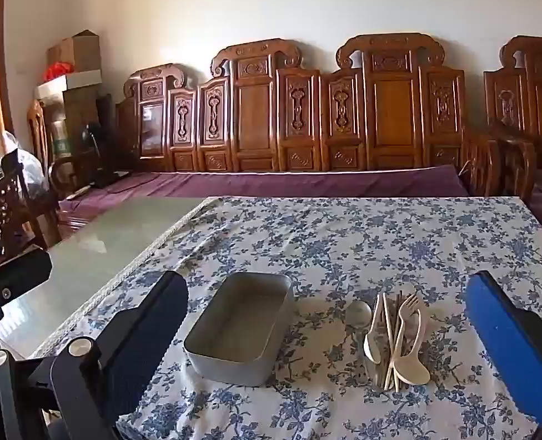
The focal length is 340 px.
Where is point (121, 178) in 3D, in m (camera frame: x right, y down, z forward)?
(-0.945, -0.234, 1.992)

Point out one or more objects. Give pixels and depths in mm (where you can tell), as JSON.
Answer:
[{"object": "blue floral tablecloth", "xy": [357, 239], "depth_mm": 768}, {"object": "grey metal tin", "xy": [240, 325], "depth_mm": 559}, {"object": "glass-topped table", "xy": [107, 251]}]

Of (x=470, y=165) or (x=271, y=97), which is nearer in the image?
(x=470, y=165)

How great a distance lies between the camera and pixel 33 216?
164.3 cm

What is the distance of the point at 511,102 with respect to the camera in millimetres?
1219

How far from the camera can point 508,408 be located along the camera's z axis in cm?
30.4

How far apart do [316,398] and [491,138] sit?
0.977m

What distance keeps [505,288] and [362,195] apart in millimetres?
801

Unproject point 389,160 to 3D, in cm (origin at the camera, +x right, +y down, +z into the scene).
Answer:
(54.8, -27.2, 150.4)

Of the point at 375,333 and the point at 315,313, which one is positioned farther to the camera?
the point at 315,313

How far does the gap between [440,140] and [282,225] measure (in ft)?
3.174

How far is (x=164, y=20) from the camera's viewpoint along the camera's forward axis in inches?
69.67

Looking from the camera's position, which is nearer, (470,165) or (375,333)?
(375,333)

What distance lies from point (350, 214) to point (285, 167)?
869mm

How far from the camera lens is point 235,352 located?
1.659 feet

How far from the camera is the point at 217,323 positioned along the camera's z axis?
554 mm

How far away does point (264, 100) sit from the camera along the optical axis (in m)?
1.679

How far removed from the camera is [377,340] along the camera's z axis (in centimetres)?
47.9
